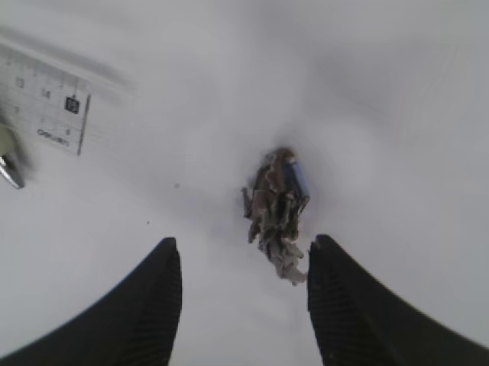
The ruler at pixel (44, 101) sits 8 centimetres from the gripper's fingertips.
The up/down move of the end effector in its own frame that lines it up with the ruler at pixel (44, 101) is 4 centimetres up.
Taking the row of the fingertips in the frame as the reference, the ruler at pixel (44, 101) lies above it.
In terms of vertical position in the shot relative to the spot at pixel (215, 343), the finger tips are further up.
